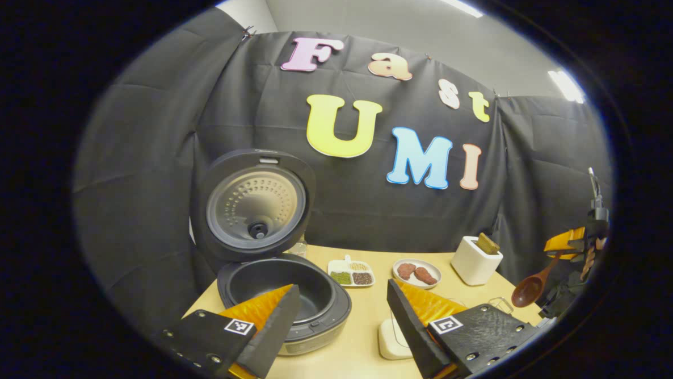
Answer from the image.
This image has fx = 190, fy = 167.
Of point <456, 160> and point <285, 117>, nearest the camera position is point <285, 117>.
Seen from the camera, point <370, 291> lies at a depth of 52 centimeters.
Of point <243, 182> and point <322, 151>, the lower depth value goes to point <243, 182>.
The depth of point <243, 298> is 29 centimeters.
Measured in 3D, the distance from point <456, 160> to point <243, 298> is 117 centimeters.
